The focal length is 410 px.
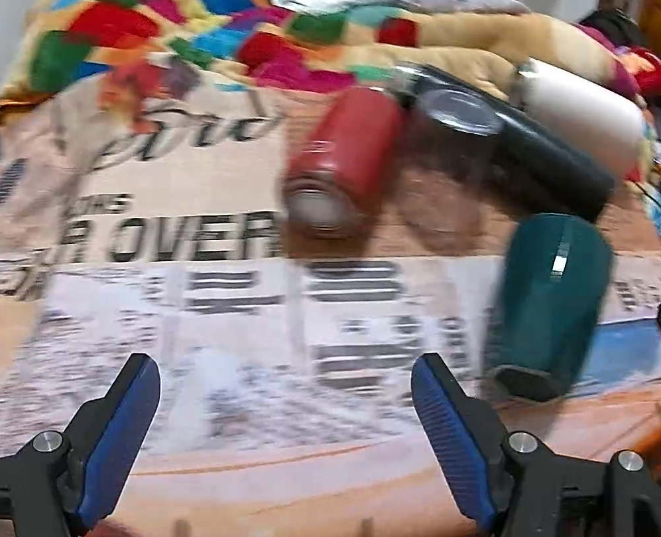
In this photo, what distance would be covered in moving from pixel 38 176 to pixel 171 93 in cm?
22.1

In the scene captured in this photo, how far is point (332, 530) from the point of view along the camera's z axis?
16.5 centimetres

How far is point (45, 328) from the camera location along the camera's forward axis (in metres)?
0.212

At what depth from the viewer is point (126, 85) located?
459 mm

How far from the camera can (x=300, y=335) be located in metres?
0.226

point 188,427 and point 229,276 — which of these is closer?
point 188,427

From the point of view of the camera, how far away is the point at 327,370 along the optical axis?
0.704 ft

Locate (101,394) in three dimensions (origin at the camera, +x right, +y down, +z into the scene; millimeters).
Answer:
(-125, 72, 192)

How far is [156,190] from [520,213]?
288mm

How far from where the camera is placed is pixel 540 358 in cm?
17.3

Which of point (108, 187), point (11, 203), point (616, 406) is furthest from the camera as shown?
point (11, 203)

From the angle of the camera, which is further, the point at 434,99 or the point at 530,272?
the point at 434,99

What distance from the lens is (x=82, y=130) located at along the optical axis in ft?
1.568

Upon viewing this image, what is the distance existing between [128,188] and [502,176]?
0.966ft

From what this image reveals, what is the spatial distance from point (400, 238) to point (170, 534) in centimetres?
22.6

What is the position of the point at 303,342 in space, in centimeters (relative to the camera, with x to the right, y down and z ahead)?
(-1.5, 4.1, 22.4)

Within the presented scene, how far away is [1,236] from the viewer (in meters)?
0.346

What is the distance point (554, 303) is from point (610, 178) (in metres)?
0.145

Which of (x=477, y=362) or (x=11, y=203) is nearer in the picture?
(x=477, y=362)

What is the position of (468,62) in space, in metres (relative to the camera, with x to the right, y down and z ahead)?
(0.244, -0.346, 0.606)

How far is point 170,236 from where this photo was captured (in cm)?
26.5

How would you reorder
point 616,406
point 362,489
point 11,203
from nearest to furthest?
point 362,489 → point 616,406 → point 11,203

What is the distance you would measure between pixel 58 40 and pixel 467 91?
0.672 metres
